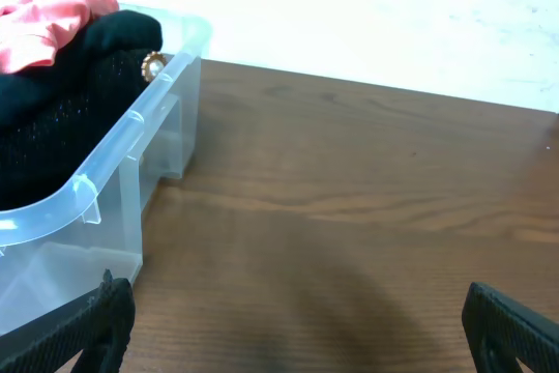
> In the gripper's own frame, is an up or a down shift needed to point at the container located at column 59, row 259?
down
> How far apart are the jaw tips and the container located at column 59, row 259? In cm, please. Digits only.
15.2
